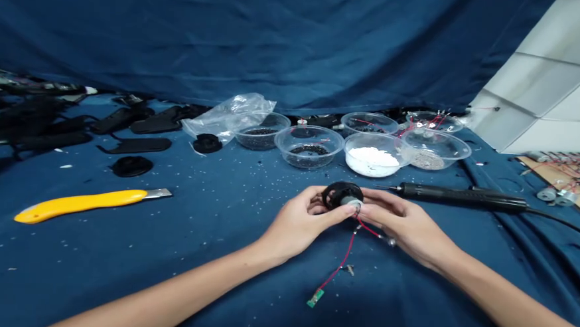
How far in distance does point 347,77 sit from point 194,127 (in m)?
0.405

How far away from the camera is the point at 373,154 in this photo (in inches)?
17.24

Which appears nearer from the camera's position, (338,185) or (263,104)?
(338,185)

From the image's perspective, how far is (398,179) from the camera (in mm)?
394

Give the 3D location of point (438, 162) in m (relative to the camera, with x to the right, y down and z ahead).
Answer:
(0.332, -0.004, 0.429)

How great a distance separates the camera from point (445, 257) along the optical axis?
200 mm

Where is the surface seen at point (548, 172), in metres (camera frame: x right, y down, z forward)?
(0.578, 0.028, 0.399)

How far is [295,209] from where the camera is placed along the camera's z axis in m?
0.248

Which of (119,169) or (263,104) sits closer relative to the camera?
(119,169)

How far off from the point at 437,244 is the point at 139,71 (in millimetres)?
769

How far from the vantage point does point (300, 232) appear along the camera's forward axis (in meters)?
0.228

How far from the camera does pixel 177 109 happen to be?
0.573m

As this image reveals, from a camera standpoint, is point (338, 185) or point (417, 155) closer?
point (338, 185)

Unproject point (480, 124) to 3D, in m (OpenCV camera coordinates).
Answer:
(0.557, -0.151, 0.544)

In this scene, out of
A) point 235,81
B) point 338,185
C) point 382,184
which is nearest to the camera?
point 338,185

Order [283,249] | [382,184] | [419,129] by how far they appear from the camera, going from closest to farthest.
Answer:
[283,249], [382,184], [419,129]

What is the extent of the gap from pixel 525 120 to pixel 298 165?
0.532 meters

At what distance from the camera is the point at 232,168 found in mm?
434

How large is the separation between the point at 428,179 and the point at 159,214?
19.03 inches

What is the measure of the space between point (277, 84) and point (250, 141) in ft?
0.688

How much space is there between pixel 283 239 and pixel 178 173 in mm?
294

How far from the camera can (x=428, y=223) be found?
0.723 feet

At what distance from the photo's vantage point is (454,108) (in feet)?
1.755
